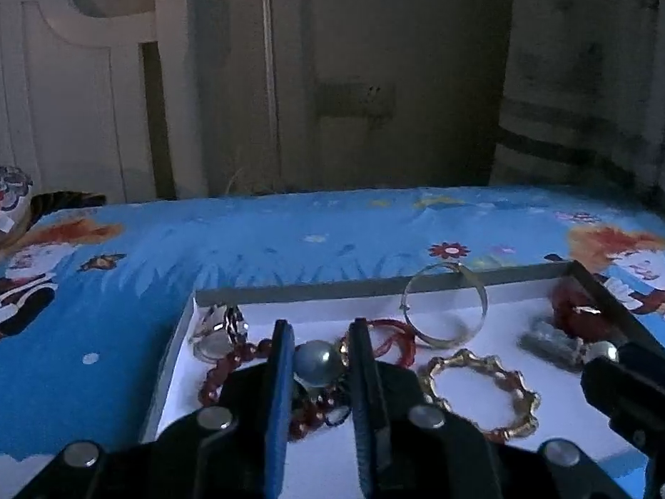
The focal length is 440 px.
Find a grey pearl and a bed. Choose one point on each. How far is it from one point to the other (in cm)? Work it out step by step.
Grey pearl: pixel (320, 364), depth: about 12.3 cm
Bed: pixel (252, 235), depth: about 44.0 cm
Gap in the image plane: about 7.5 cm
Depth gap = 44.0 - 12.3 = 31.7 cm
Distance = sqrt(gap in the image plane^2 + depth gap^2) = sqrt(7.5^2 + 31.7^2) = 32.6 cm
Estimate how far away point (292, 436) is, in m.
0.211
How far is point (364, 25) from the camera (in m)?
0.897
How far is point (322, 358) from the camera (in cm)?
12.3
